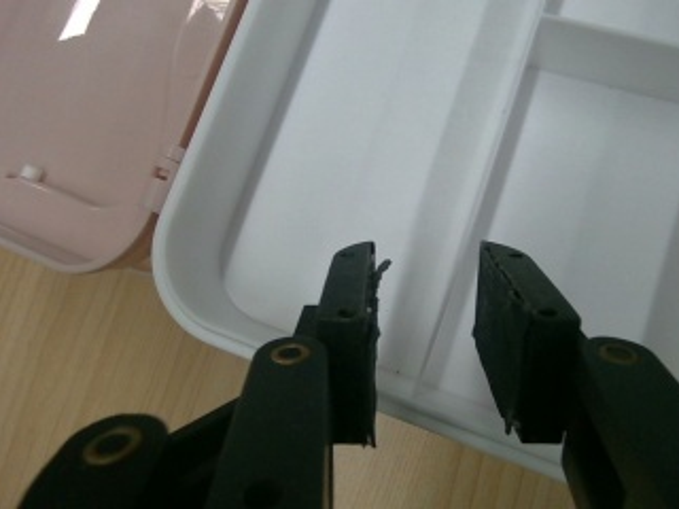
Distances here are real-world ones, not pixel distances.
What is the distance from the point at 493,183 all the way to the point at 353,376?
0.085 m

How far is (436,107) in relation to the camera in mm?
140

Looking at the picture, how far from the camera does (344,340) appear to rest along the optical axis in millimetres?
74

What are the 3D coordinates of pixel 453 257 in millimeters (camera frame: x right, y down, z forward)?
(34, 1, 133)

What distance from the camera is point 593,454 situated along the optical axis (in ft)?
0.213

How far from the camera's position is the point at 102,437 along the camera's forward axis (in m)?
0.059

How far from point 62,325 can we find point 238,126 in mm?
207

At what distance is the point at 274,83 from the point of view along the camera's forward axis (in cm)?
14.7

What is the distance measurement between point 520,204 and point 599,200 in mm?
23

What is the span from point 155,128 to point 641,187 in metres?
0.166

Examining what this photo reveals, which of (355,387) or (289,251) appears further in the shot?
(289,251)

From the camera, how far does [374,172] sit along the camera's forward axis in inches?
5.58

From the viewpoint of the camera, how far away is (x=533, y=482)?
213mm

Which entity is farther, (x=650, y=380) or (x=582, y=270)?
(x=582, y=270)

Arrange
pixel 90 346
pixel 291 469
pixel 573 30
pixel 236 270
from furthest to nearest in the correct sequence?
1. pixel 90 346
2. pixel 236 270
3. pixel 573 30
4. pixel 291 469

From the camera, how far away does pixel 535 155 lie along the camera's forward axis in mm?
134

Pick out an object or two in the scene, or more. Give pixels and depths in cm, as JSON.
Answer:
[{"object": "long divider", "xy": [482, 181], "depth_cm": 13.2}]

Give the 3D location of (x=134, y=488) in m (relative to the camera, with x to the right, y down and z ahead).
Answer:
(-0.022, 0.025, 0.051)
